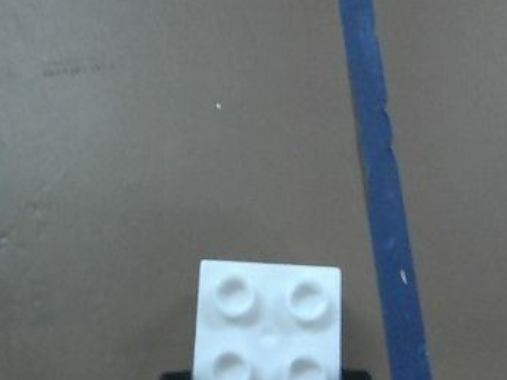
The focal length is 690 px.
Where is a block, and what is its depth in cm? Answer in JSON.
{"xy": [267, 330], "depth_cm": 14.7}
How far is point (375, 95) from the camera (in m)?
0.218
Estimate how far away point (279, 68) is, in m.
0.223
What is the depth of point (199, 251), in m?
0.208
